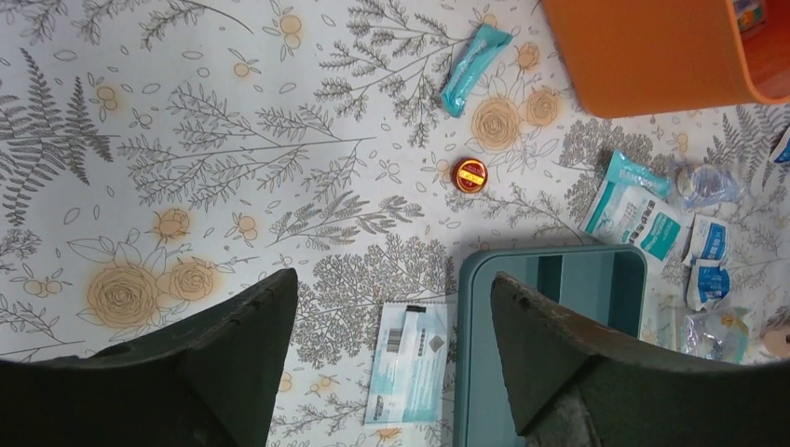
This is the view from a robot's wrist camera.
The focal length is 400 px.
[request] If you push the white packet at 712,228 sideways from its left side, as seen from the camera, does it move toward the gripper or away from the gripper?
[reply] away from the gripper
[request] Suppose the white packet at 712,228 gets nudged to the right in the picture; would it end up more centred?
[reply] no
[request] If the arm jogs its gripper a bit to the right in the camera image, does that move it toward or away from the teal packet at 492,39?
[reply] toward
